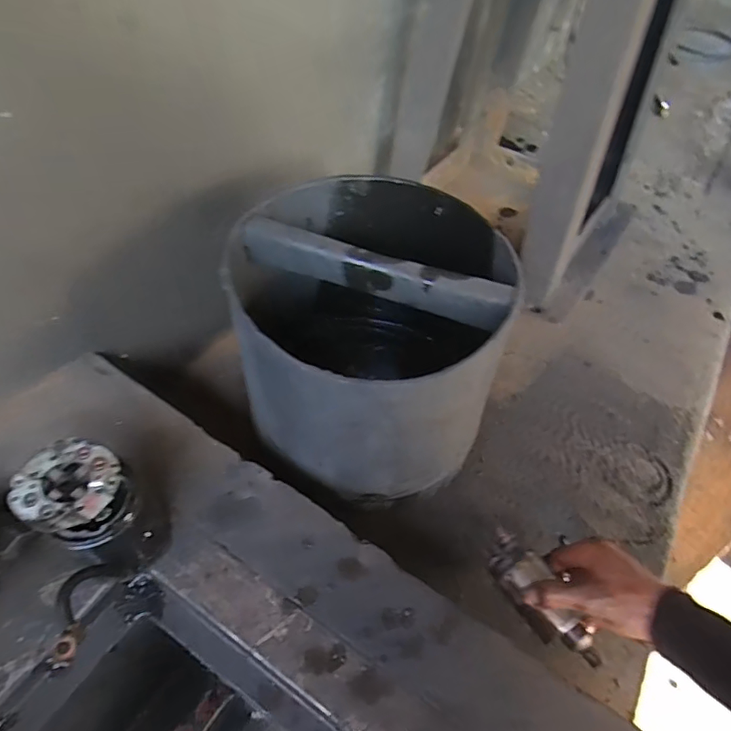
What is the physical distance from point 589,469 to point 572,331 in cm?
26.5

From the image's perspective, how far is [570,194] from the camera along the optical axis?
75.2 centimetres

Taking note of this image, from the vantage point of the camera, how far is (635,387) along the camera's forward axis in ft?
2.609

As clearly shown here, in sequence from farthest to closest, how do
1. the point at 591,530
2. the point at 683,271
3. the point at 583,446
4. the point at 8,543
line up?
the point at 683,271, the point at 583,446, the point at 591,530, the point at 8,543

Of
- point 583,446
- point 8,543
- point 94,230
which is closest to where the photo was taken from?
point 8,543

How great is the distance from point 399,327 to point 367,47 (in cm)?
46.0

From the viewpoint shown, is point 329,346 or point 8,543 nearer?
point 8,543

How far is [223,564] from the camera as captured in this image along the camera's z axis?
46.6 cm

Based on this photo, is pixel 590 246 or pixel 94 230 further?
pixel 590 246

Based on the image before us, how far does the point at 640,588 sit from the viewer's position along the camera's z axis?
17.23 inches

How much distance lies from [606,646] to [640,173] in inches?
41.71

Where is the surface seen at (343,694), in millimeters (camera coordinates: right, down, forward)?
(-17, 262, 408)

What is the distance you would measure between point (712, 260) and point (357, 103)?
0.732 m

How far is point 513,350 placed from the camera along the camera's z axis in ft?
2.686

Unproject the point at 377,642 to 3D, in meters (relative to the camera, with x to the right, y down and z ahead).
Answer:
(0.010, 0.232, 0.430)

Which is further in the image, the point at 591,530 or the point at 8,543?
the point at 591,530

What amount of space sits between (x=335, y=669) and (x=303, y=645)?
3.2cm

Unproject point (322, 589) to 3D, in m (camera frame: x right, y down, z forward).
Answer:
(-0.038, 0.198, 0.454)

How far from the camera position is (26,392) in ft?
1.783

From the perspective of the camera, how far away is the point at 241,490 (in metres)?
0.508

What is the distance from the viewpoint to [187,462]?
0.518m

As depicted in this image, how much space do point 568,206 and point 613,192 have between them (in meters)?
0.314

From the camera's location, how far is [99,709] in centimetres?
55.4
